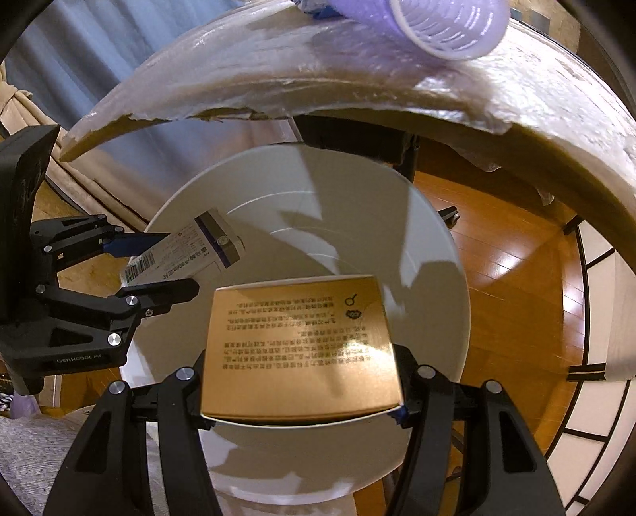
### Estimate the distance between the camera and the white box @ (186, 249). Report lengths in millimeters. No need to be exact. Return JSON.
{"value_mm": 142}

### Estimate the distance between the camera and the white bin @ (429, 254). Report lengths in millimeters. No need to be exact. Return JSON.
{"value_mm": 137}

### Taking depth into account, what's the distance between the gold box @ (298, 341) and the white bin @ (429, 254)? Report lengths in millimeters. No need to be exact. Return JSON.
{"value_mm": 108}

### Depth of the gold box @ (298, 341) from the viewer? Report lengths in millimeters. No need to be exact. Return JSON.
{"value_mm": 68}

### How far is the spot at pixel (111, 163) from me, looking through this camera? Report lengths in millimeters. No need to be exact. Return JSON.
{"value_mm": 527}

